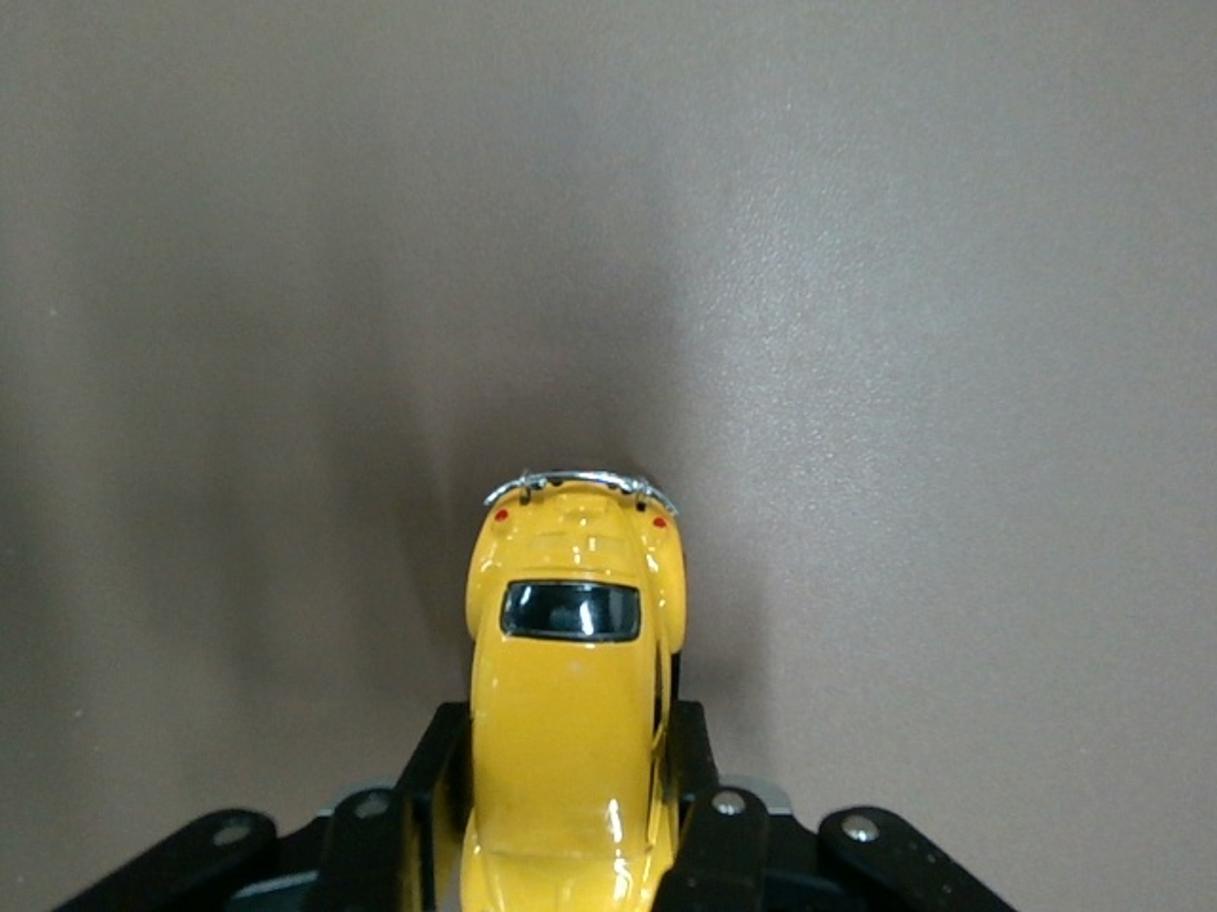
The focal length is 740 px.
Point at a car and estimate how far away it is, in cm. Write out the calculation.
Pixel: (577, 569)
Opposite edges: (472, 690), (672, 694)
Size in pixels = √((672 - 472)² + (694 - 690)²) = 200 px
Actual size ≈ 3.8 cm
Distance from the camera = focal length · actual size / size in pixels = 740 · 3.8 / 200 = 14.1 cm
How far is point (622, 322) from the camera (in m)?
0.158
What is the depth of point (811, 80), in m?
0.150
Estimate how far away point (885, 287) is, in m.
0.156
